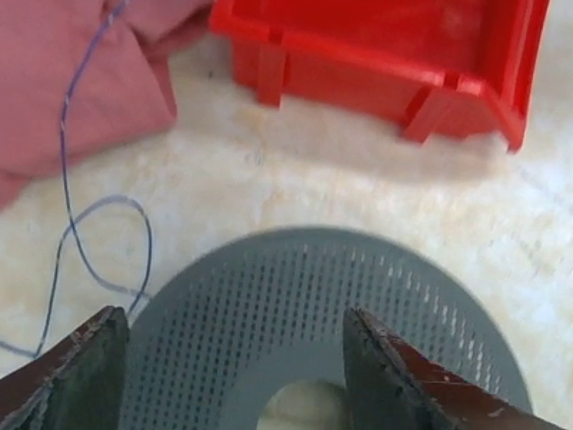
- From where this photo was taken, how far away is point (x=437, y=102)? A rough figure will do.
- 13in
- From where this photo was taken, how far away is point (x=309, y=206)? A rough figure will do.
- 15in
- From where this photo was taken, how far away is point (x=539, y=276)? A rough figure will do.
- 15in
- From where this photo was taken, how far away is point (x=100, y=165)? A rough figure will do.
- 15in
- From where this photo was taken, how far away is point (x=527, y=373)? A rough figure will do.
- 14in
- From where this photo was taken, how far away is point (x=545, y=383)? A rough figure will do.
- 14in
